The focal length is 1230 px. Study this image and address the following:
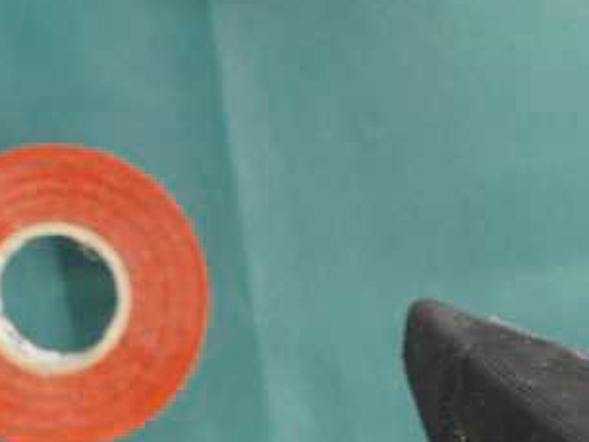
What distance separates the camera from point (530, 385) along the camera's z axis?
12.8 centimetres

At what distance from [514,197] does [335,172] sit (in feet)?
0.15

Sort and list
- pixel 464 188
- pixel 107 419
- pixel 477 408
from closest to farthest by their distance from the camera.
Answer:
1. pixel 477 408
2. pixel 107 419
3. pixel 464 188

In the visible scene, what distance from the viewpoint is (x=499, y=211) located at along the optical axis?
324 mm

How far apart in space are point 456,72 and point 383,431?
9.4cm

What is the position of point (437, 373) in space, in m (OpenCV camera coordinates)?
(0.017, 0.019, 0.151)

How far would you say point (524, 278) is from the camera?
1.067 ft

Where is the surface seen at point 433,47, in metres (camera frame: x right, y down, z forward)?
(0.035, -0.044, 0.322)

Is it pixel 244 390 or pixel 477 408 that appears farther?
pixel 244 390

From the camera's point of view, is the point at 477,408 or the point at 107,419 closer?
the point at 477,408

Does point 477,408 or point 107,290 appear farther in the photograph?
point 107,290

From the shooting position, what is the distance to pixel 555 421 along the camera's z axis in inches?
4.62

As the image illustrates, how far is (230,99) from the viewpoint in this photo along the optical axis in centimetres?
31.7

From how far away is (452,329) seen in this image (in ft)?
0.49

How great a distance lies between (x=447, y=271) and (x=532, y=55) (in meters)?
0.06

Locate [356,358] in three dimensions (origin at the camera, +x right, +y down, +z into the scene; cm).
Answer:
(1.6, 3.6, 32.1)

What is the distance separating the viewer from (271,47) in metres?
0.32

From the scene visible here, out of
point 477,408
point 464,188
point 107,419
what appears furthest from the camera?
point 464,188

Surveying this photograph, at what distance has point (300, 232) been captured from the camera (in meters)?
0.32

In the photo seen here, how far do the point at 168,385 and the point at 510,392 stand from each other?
0.18 metres

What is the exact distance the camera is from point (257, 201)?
318 millimetres

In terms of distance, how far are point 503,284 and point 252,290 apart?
0.213ft

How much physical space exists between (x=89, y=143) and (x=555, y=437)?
215 millimetres
